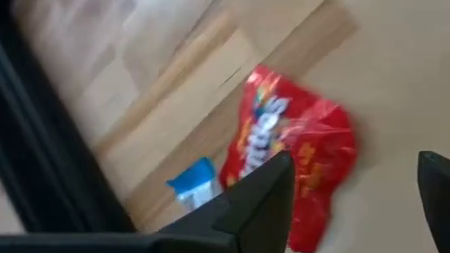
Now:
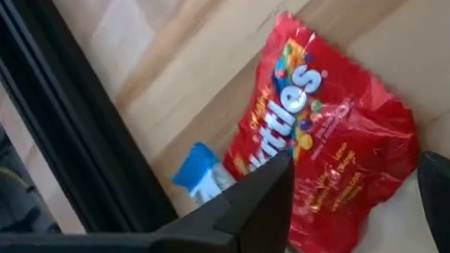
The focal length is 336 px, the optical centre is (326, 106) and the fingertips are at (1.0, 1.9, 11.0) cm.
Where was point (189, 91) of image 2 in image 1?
[165, 135]
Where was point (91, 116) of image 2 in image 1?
[71, 163]
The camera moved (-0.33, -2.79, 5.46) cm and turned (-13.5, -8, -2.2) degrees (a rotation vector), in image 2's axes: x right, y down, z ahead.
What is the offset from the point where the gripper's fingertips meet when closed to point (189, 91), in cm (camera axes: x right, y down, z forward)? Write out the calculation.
Same point in image 1: (165, 135)
Lens distortion: small
Corrected for the turn = (165, 135) rotated by (13.5, 8, 2.2) degrees = (219, 51)
Disparity in y = 51 − 91 = -40 px
Pixels from centre = 51 − 106 = -55 px
Depth = (focal length × move down − pixels from centre × move ahead) / disparity = (336 × (-2.79) − (-55) × 5.46) / (-40) = (-937.44 − (-300.3)) / (-40) = -637.14 / (-40) = 15.9 cm
Right of the camera = (x − centre x) × depth / focal length = (189 − 326) × 15.9 / 336 = -6.5 cm
Down from the camera = (y − centre y) × depth / focal length = (91 − 106) × 15.9 / 336 = -0.7 cm
Offset = (right, down, depth) − fingertips = (-6.5, -0.7, 15.9) − (1.0, 1.9, 11.0) = (-7.5, -2.6, 4.9) cm
Between the fingers? no
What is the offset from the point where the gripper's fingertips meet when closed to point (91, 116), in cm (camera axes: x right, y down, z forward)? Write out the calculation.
Same point in image 1: (71, 163)
Lens distortion: small
Corrected for the turn = (71, 163) rotated by (13.5, 8, 2.2) degrees = (140, 74)
Disparity in x = 140 − 91 = 49 px
Pixels from centre = 140 − 326 = -186 px
Depth = (focal length × move right − pixels from centre × move ahead) / disparity = (336 × (-0.33) − (-186) × 5.46) / 49 = (-110.88 − (-1015.56)) / 49 = 904.68 / 49 = 18.5 cm
Right of the camera ≈ -13.1 cm
Down from the camera ≈ 0.6 cm
Offset = (right, down, depth) − fingertips = (-13.1, 0.6, 18.5) − (1.0, 1.9, 11.0) = (-14.1, -1.3, 7.5) cm
Between the fingers? no
